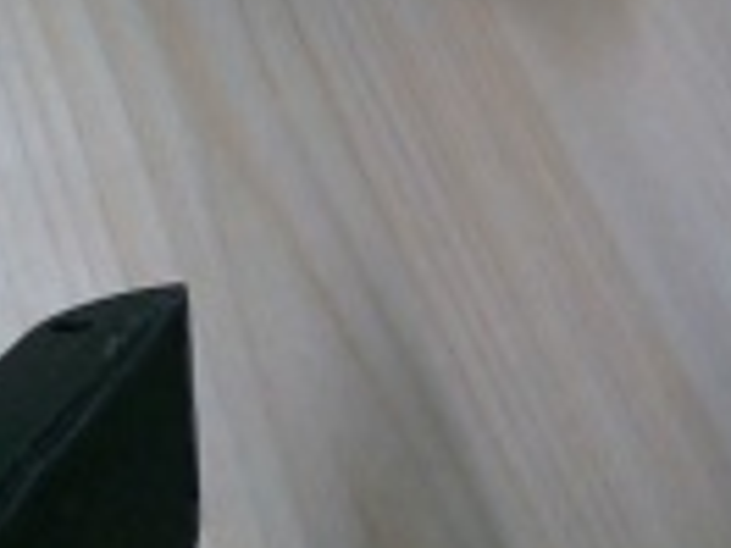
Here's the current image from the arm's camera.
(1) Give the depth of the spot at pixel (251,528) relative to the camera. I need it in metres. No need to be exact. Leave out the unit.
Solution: 0.14
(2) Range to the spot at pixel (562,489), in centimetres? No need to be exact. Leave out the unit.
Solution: 14
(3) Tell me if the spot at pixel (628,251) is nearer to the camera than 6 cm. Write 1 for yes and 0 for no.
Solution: 0
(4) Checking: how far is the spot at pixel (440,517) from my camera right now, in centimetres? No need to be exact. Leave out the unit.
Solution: 14
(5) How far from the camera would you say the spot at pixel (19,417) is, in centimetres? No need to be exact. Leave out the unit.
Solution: 8
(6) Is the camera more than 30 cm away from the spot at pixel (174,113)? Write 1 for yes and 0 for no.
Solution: 0
